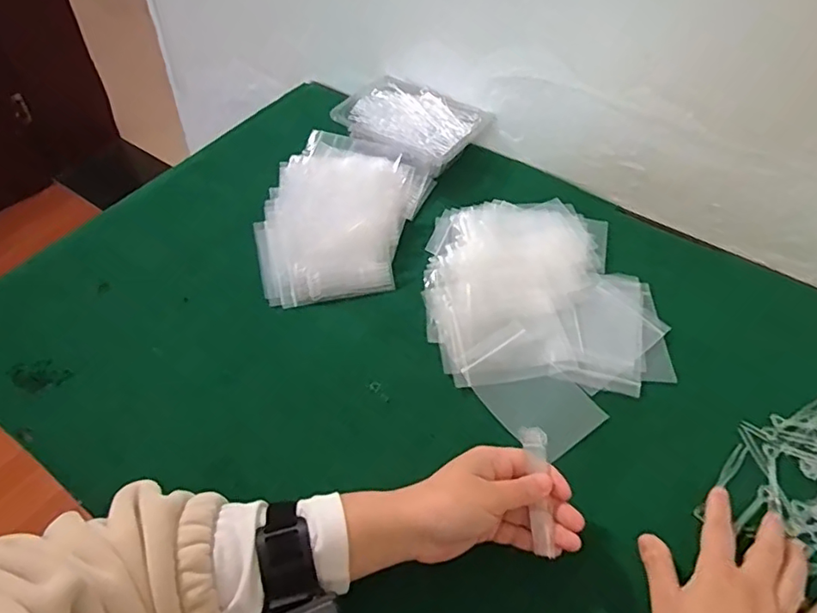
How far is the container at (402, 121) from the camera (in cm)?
74.7
